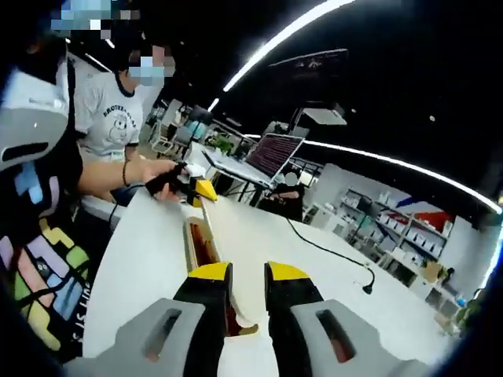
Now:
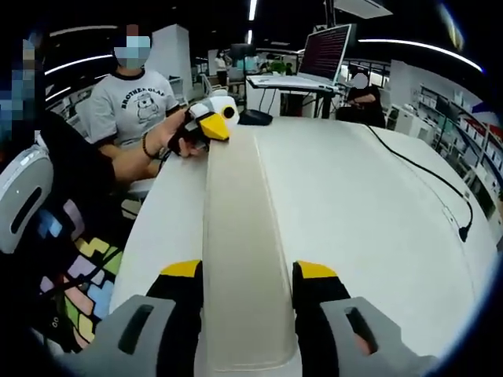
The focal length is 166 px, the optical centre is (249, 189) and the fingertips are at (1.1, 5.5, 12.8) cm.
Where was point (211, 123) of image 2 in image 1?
[206, 186]
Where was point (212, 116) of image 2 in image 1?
[205, 181]
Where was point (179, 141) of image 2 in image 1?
[164, 185]
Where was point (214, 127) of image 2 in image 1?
[208, 190]
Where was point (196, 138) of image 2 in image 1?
[178, 189]
